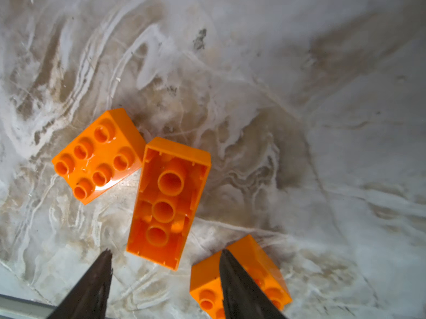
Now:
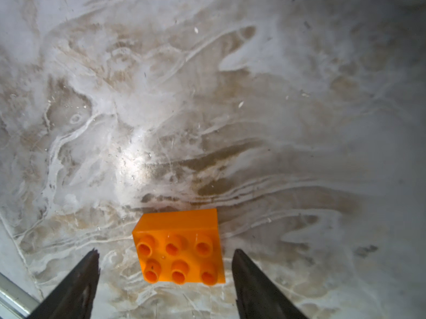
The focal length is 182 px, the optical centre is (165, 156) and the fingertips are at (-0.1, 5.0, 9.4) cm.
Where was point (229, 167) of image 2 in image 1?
[62, 59]
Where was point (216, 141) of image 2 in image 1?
[40, 45]
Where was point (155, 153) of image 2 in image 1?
[15, 93]
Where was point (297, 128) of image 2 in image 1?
out of view
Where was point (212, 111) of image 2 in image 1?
[21, 24]
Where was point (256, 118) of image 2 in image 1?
[47, 1]
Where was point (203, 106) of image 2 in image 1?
[14, 25]
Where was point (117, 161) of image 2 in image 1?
[1, 123]
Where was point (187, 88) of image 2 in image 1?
out of view
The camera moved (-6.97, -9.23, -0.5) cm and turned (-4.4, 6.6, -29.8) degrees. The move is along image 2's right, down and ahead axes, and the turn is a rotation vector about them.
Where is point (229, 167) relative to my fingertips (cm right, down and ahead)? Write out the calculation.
Same point in image 1: (62, 59)
Lens distortion: small
Corrected for the turn = (62, 59) rotated by (4.4, -6.6, 29.8) degrees = (102, -15)
Disparity in y = -15 - 167 = -182 px
Pixels from centre = -15 - 156 = -171 px
Depth = (focal length · move down - pixels from centre · move ahead) / disparity = (182 · (-9.23) - (-171) · (-0.5)) / (-182) = (-1679.86 - 85.5) / (-182) = -1765.36 / (-182) = 9.7 cm
Right of the camera = (x - centre x) · depth / focal length = (229 - 165) · 9.7 / 182 = 3.4 cm
Down from the camera = (y - centre y) · depth / focal length = (167 - 156) · 9.7 / 182 = 0.6 cm
From the fingertips = (right, down, depth) - fingertips = (3.4, 0.6, 9.7) - (-0.1, 5.0, 9.4) = (3.5, -4.4, 0.3) cm
Between the fingers? no
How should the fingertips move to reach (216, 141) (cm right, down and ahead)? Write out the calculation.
Same point in image 1: (40, 45)
Lens distortion: small
Corrected for the turn = (40, 45) rotated by (4.4, -6.6, 29.8) degrees = (87, -45)
Disparity in y = -45 - 141 = -186 px
Pixels from centre = -45 - 156 = -201 px
Depth = (focal length · move down - pixels from centre · move ahead) / disparity = (182 · (-9.23) - (-201) · (-0.5)) / (-186) = (-1679.86 - 100.5) / (-186) = -1780.36 / (-186) = 9.6 cm
Right of the camera = (x - centre x) · depth / focal length = (216 - 165) · 9.6 / 182 = 2.7 cm
Down from the camera = (y - centre y) · depth / focal length = (141 - 156) · 9.6 / 182 = -0.8 cm
From the fingertips = (right, down, depth) - fingertips = (2.7, -0.8, 9.6) - (-0.1, 5.0, 9.4) = (2.8, -5.8, 0.2) cm
Between the fingers? no
